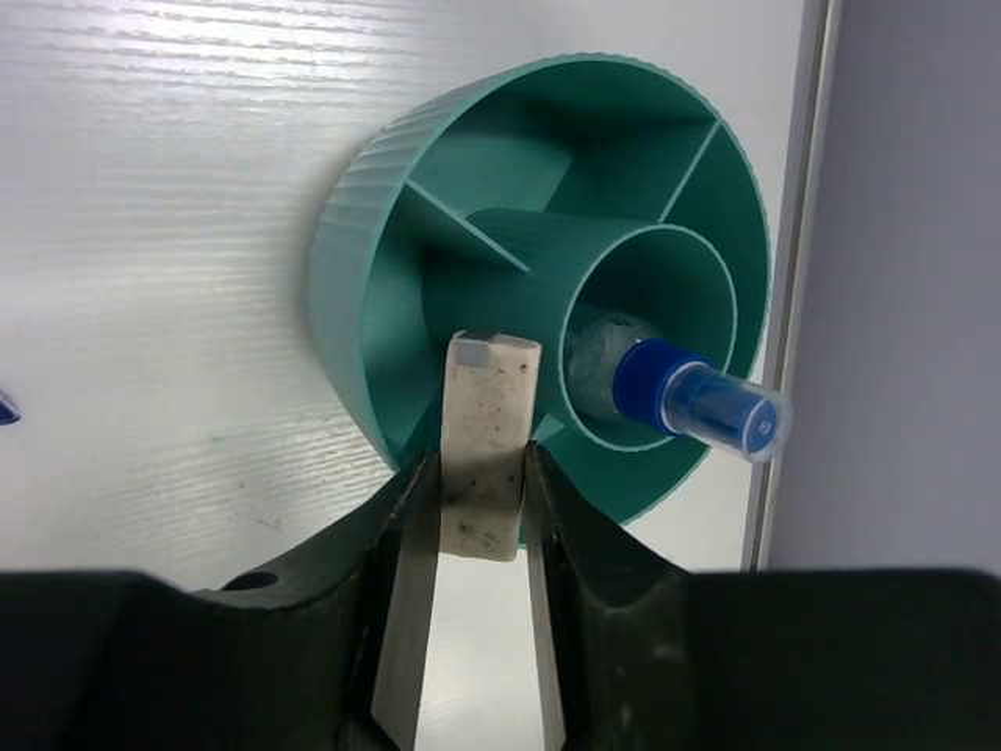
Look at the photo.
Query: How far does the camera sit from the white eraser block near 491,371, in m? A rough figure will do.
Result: Around 0.14 m.
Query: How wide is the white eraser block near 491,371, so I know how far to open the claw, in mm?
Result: Around 19 mm, I'd say.
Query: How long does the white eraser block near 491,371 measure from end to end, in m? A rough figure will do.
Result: 0.05 m, roughly.
